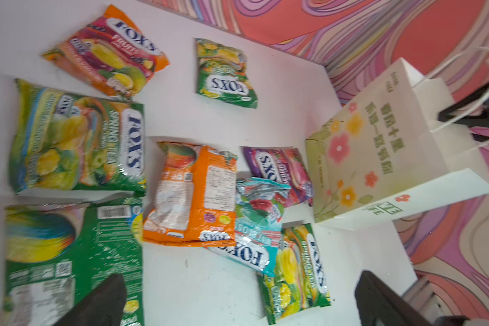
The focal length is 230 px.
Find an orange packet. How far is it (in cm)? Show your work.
Location: (192, 216)
Endpoints: (156, 192), (235, 198)
Size in the image = √((235 − 156)² + (198 − 192)²) = 79 px
Actual size ≈ 11.5 cm
Depth = focal length × actual size / size in the image = 230 × 11.5 / 79 = 33.5 cm
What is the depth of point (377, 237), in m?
0.627
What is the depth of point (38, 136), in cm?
27.7
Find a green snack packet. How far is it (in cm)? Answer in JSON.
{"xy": [224, 83], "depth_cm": 48.1}
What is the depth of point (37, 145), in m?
0.272
